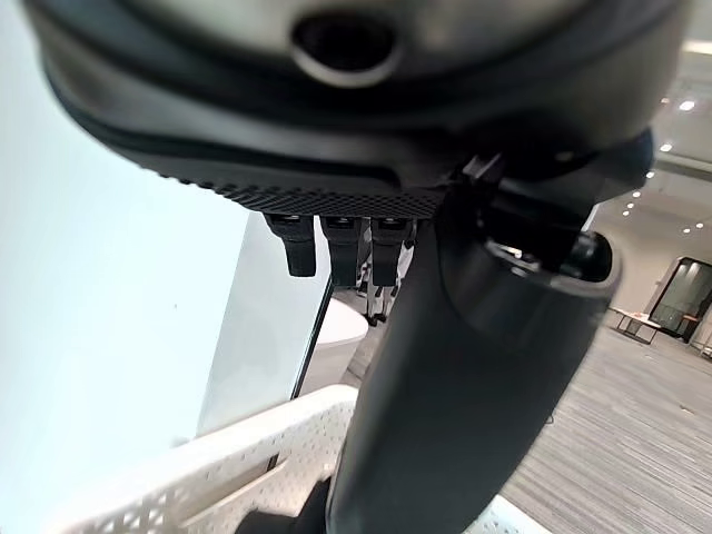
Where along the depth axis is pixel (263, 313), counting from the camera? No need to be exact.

The camera is 27 centimetres from pixel (263, 313).

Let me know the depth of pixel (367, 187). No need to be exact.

About 6 centimetres.

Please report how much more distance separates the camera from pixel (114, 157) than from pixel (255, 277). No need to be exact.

5 centimetres.

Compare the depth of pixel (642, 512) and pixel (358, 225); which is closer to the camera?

Going with pixel (358, 225).

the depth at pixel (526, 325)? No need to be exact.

6 centimetres.

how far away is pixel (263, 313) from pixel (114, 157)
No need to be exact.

That's roughly 20 centimetres.

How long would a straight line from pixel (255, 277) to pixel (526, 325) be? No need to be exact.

That's roughly 22 centimetres.

